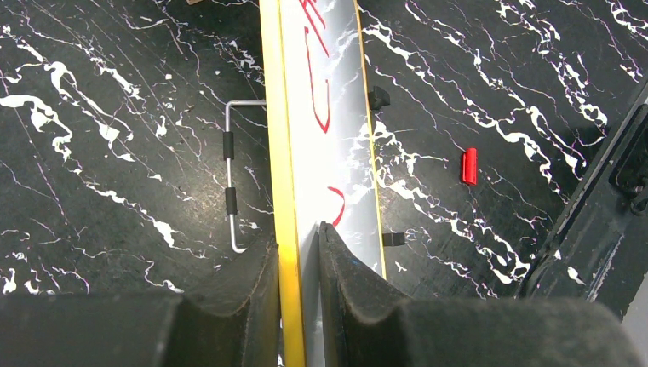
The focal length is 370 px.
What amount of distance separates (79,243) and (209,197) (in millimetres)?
123

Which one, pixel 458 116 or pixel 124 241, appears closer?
pixel 124 241

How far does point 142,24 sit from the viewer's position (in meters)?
0.362

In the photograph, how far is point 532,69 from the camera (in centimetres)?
47.8

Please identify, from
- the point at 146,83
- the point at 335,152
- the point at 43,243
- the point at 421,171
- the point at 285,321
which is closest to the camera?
the point at 285,321

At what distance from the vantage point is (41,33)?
337mm

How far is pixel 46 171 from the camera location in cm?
32.4

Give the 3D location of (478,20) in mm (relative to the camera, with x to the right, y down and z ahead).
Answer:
(192, -204, 467)

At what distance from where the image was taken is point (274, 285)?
0.107 m

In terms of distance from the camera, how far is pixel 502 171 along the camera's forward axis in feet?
1.471

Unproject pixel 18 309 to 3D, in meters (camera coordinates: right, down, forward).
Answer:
(-0.031, 0.013, 0.036)

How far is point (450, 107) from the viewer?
0.441m

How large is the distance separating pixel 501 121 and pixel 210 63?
34.7 cm

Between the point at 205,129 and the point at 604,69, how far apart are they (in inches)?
20.72

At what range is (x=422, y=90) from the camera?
43.4cm

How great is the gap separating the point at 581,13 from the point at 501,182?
275 millimetres

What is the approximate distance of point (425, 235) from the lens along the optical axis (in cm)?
41.3

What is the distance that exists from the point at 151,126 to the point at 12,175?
12.9 centimetres

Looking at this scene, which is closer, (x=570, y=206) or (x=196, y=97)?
(x=196, y=97)

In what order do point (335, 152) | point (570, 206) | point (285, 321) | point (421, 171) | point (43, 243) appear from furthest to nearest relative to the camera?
point (570, 206)
point (421, 171)
point (43, 243)
point (335, 152)
point (285, 321)

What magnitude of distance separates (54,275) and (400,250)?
337 millimetres

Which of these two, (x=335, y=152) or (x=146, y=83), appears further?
(x=146, y=83)

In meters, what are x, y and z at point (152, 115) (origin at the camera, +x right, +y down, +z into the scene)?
(-0.169, -0.067, 0.354)
